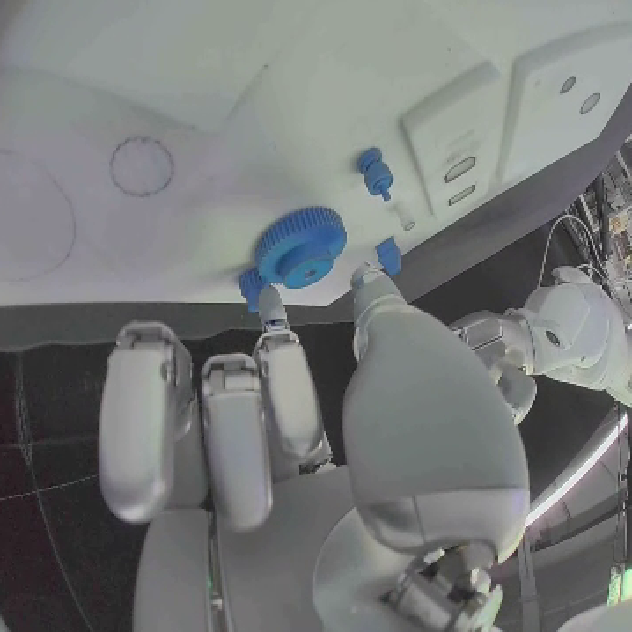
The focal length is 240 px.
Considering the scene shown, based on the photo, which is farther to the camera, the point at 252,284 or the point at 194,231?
the point at 252,284

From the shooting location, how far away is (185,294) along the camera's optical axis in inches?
6.26

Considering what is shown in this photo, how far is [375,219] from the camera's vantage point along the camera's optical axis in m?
0.18

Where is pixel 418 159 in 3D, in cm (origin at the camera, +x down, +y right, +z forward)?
(-7.0, 5.5, 11.3)

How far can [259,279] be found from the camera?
0.532ft

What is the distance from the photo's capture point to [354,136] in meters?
0.10

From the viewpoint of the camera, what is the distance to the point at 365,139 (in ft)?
0.34

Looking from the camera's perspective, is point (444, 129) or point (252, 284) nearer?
point (444, 129)

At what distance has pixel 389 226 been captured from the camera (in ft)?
0.63

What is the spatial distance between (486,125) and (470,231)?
21.5cm

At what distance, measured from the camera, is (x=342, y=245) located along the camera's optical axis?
157mm

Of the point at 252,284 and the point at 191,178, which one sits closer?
the point at 191,178

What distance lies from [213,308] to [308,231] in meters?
0.11

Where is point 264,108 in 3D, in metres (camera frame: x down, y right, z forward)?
(-0.059, -0.019, 0.072)

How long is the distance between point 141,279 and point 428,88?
0.17 metres

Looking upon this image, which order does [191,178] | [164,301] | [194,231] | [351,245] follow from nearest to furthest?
[191,178] → [194,231] → [164,301] → [351,245]

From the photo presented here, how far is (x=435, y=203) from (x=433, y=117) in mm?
83

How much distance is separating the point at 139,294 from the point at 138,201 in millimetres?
70

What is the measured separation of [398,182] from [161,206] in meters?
0.14

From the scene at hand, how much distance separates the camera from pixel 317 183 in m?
0.12

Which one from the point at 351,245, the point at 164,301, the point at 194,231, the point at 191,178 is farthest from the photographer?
the point at 351,245

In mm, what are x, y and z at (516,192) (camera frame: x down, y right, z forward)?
(-120, 230, 201)

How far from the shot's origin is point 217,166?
0.09 m
